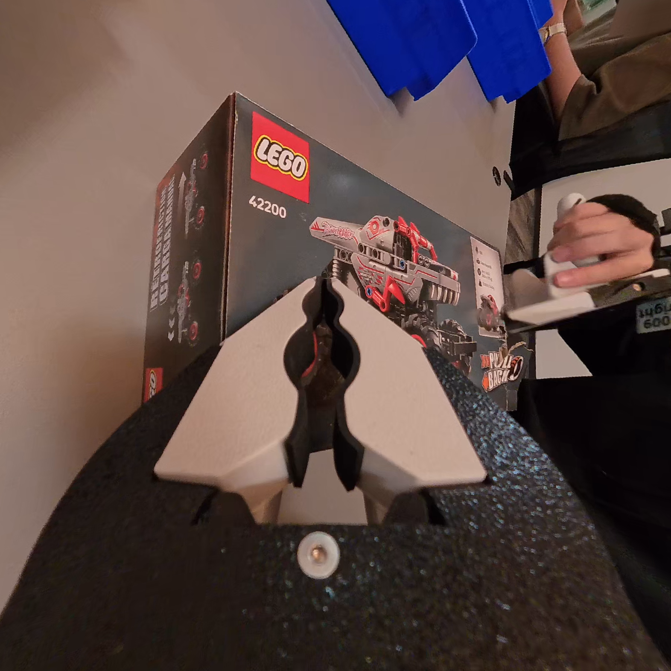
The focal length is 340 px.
### Can you estimate how far the spot at x=521, y=443 is from the spot at x=311, y=482?
A) 51.3 centimeters
B) 20.5 centimeters
C) 81.2 centimeters
D) 32.4 centimeters
B

### how far past the spot at x=33, y=33 is the spot at x=534, y=227, depth-wise
A) 332.0 centimeters
B) 536.5 centimeters
C) 127.2 centimeters
D) 205.5 centimeters
A

### Estimate how far from the lens the spot at x=630, y=176 is.
A) 1167.8 centimeters
B) 294.6 centimeters
C) 466.2 centimeters
D) 737.9 centimeters
B

### Which sits further from the lens, the spot at x=590, y=443 or the spot at x=521, y=443?
A) the spot at x=521, y=443
B) the spot at x=590, y=443
B

### which is nearer, the spot at x=123, y=187 or the spot at x=311, y=482
A) the spot at x=123, y=187
B) the spot at x=311, y=482
A

